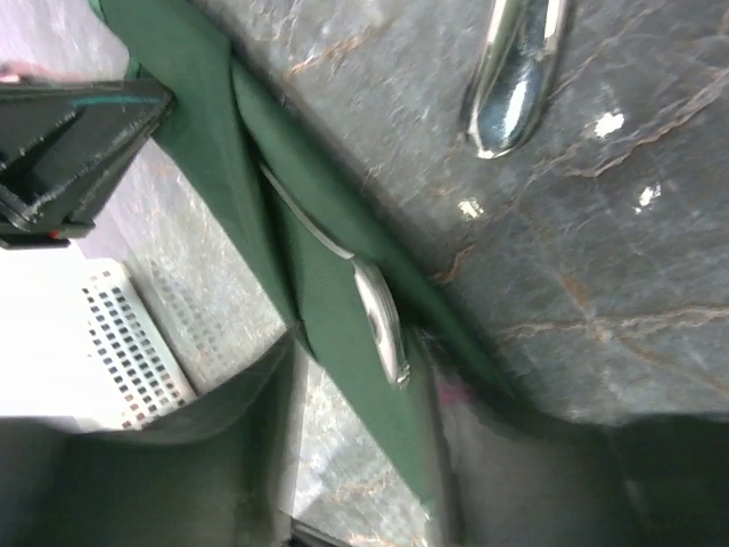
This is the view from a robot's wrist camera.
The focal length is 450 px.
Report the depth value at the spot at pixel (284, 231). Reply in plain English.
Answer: Approximately 0.179 m.
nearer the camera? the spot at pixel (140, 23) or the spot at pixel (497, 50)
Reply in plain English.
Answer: The closer one is the spot at pixel (497, 50).
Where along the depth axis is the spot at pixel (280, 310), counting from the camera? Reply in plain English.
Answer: Roughly 0.195 m from the viewpoint.
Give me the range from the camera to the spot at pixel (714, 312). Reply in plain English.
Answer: Somewhere near 0.094 m.
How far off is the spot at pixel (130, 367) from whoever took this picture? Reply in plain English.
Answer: That's 0.445 m.
